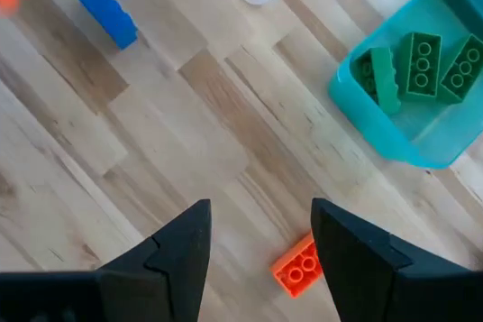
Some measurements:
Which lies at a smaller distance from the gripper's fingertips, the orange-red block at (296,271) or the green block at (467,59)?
The orange-red block
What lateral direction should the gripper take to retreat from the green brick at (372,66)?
Left
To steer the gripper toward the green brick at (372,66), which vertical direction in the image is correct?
Up
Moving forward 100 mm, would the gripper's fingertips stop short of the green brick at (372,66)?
Yes
